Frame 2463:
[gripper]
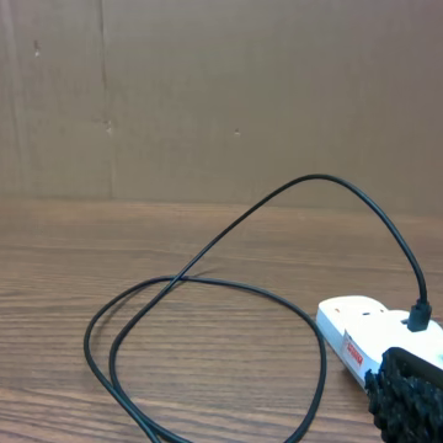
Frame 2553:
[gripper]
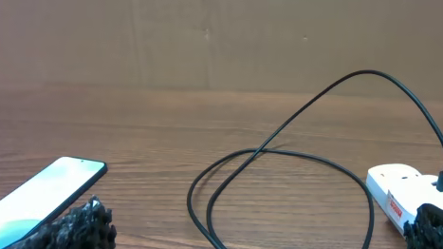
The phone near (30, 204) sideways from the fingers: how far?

10.3 in left

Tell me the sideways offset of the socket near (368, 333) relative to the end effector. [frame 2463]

5.3 in right

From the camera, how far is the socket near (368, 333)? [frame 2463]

11.7 in

